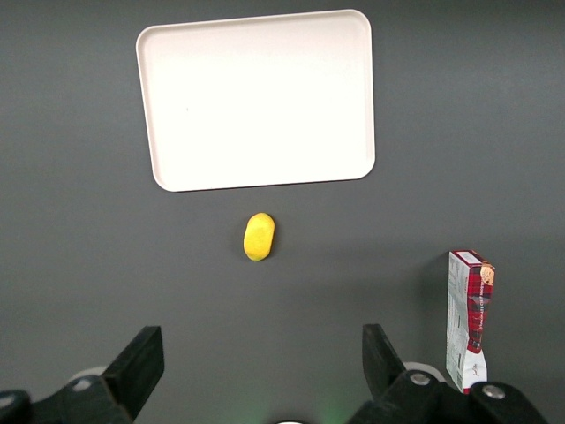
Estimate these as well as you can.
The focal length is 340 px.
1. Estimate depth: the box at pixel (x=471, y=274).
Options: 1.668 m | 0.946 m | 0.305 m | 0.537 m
0.537 m
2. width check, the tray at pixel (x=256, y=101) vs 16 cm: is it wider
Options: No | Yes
Yes
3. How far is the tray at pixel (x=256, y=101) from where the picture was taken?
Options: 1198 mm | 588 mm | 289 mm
588 mm
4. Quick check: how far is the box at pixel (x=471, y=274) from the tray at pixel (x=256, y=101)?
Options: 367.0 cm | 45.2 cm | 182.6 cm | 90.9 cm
45.2 cm
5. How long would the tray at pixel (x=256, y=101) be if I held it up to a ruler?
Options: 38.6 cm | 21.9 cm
38.6 cm
